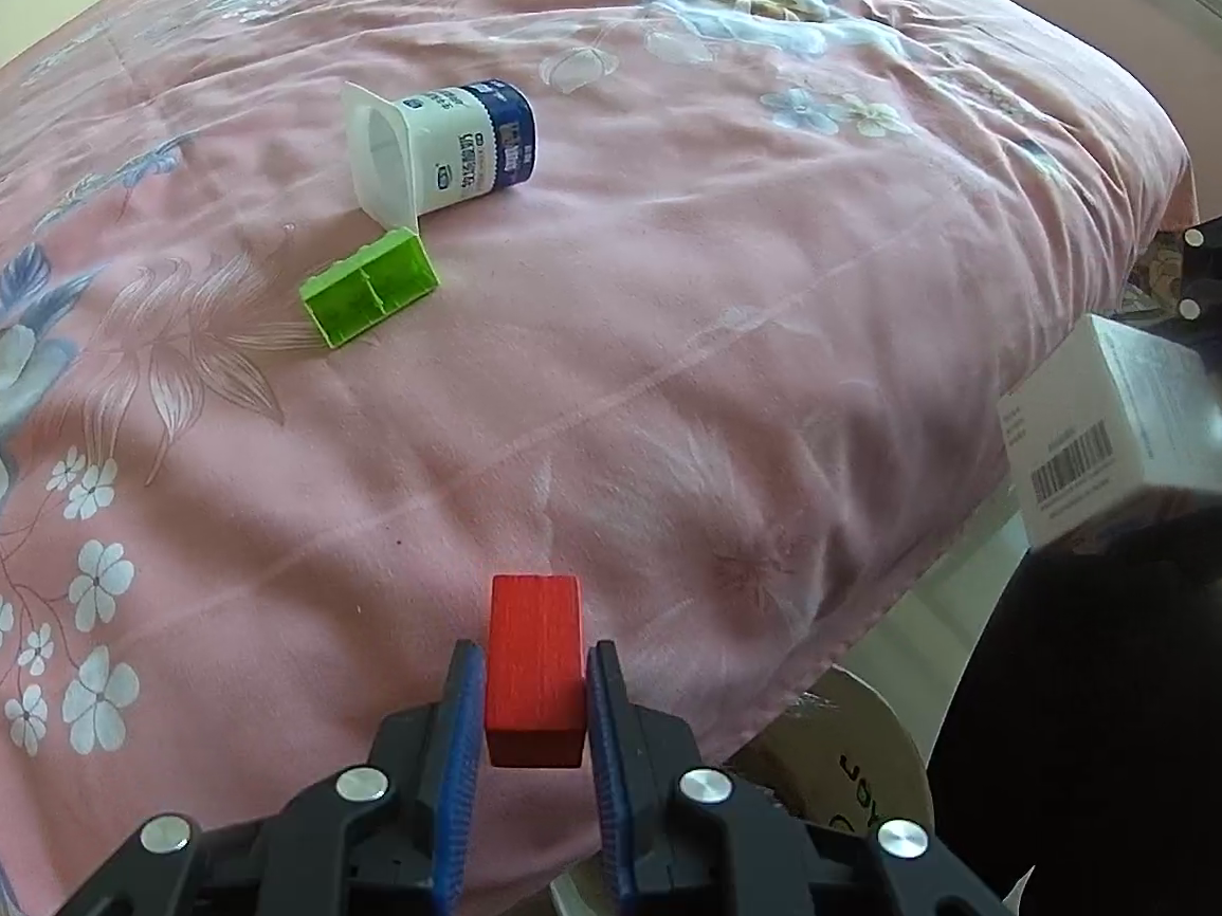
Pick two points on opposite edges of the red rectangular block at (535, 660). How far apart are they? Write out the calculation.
Actual size ≈ 4.1 cm
Endpoints: (535, 576), (535, 767)
Size in pixels = 767 - 576 = 191 px
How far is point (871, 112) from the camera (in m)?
0.265
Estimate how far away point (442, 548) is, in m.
0.170
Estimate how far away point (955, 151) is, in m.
0.256
